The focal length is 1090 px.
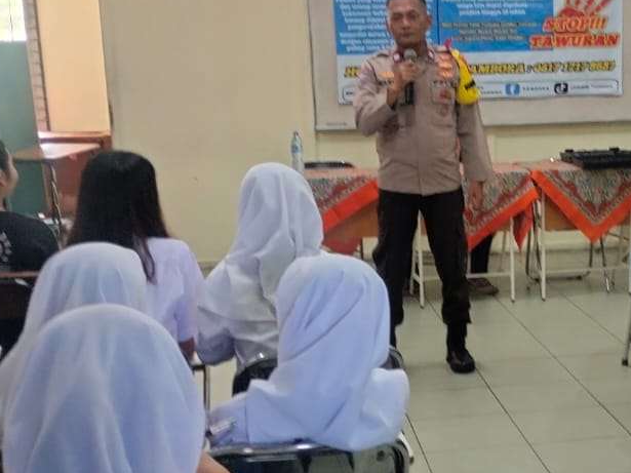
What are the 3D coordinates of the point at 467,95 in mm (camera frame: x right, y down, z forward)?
(677, -627, 4845)

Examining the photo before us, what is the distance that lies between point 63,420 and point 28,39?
308 inches

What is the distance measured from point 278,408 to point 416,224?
9.35 feet

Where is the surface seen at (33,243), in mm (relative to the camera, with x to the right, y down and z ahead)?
(-882, 29, 3690)

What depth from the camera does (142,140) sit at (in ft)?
23.1

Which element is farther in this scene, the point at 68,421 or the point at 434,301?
the point at 434,301

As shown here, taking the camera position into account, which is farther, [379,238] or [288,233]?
[379,238]

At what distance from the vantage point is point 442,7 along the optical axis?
6940 mm

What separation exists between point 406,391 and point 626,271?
448cm

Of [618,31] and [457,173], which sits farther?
[618,31]

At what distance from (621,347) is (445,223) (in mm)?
1056

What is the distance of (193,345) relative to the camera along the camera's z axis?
3388mm

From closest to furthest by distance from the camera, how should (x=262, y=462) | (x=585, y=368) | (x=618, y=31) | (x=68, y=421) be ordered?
(x=68, y=421) < (x=262, y=462) < (x=585, y=368) < (x=618, y=31)

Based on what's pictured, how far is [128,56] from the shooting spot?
274 inches

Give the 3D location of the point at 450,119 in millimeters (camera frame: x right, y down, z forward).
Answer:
(602, -520, 4832)

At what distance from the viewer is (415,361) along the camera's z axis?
502cm

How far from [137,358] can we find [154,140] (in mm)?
5671

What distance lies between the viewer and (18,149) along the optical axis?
8.68 m

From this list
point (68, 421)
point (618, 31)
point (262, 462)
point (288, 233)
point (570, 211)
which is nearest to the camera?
point (68, 421)

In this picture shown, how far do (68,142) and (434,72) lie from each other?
4.48 m

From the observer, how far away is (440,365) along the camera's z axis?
494cm

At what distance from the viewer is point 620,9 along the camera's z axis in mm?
7010

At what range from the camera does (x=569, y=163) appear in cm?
607
